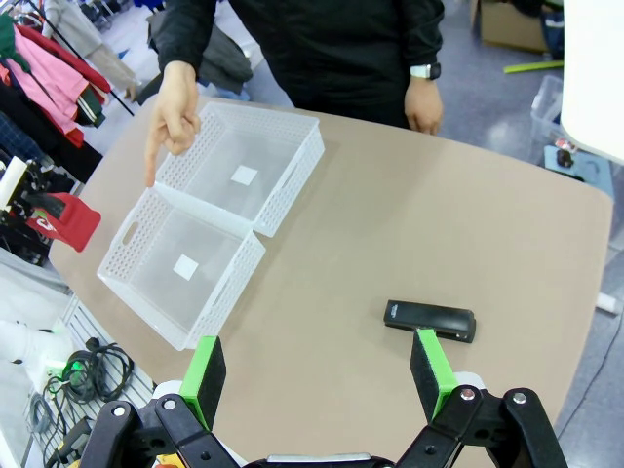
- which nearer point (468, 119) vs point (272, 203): point (272, 203)
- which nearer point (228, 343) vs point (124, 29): point (228, 343)
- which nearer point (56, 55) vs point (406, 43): point (406, 43)
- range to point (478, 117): 1.6 metres
